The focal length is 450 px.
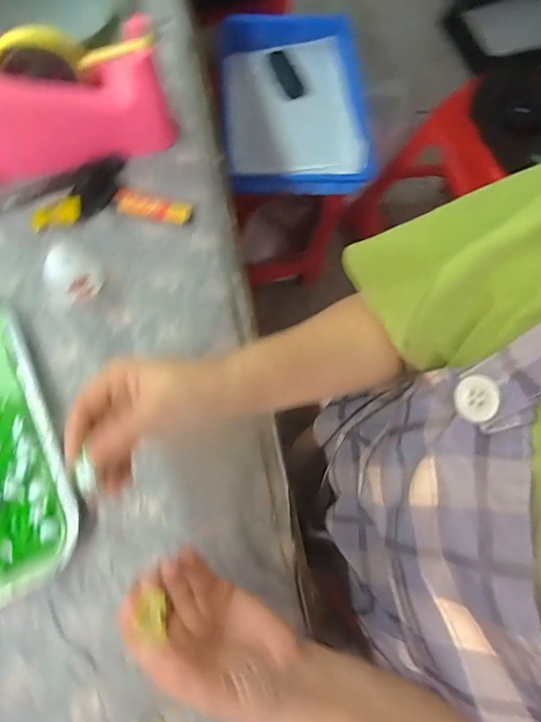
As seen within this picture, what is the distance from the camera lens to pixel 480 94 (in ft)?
2.81

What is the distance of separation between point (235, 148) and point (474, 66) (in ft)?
3.31

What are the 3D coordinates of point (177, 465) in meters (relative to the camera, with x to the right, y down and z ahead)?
(-0.081, 0.086, 0.369)

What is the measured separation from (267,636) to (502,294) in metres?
0.24

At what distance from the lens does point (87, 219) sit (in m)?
0.41

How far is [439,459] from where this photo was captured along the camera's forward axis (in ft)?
0.89

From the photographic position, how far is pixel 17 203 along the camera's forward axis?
397 millimetres

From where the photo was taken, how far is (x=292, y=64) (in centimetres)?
84.9

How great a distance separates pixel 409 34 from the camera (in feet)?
4.85

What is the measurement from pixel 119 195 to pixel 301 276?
2.540 ft

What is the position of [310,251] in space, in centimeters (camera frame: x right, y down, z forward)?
(8.5, -27.9, 115.7)

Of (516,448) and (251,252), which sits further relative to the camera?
(251,252)

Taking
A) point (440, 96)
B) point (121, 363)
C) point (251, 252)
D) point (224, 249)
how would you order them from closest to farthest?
point (121, 363) → point (224, 249) → point (251, 252) → point (440, 96)

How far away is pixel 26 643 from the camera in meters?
0.31

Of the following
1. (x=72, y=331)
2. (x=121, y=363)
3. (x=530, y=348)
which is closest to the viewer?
(x=530, y=348)

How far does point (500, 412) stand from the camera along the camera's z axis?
0.814 ft

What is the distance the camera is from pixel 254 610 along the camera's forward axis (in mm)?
301

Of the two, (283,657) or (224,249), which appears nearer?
(283,657)

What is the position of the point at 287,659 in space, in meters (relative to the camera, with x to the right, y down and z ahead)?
(0.006, 0.178, 0.283)

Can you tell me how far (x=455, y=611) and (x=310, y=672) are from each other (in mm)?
94

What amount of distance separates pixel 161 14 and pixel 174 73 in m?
0.10

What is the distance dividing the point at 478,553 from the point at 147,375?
0.653 ft

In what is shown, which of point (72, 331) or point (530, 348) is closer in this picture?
point (530, 348)
